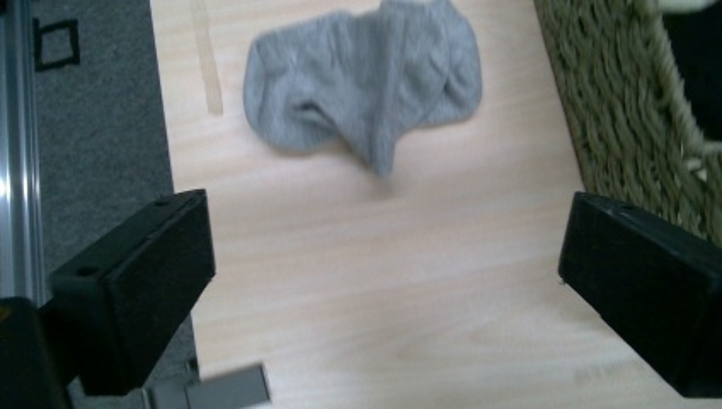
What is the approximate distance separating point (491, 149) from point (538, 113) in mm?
37

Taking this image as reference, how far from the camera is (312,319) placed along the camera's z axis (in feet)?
0.692

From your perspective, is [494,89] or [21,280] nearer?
[494,89]

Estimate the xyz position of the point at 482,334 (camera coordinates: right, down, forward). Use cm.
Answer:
(6.9, 7.4, 20.8)

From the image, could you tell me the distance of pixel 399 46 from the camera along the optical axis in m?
0.208

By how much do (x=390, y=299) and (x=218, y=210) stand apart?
0.114m

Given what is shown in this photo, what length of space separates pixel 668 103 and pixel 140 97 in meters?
1.026

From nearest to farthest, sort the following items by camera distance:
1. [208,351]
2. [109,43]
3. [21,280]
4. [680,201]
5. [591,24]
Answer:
[680,201]
[591,24]
[208,351]
[21,280]
[109,43]

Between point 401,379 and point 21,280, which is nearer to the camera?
point 401,379

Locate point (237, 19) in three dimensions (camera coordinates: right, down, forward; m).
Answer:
(-0.078, -0.118, 0.233)

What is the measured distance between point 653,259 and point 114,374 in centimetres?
9.8

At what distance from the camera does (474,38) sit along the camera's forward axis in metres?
0.228

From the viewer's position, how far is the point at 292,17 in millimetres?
233

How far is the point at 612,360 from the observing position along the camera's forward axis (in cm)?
20.6

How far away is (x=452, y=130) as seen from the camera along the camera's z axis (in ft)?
0.730

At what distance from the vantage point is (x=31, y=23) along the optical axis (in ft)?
3.055

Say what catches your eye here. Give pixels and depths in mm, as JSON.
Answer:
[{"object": "woven green basket", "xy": [613, 103], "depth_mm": 183}, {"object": "crumpled grey sock", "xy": [366, 80], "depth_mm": 220}]

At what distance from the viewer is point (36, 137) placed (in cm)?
89.8
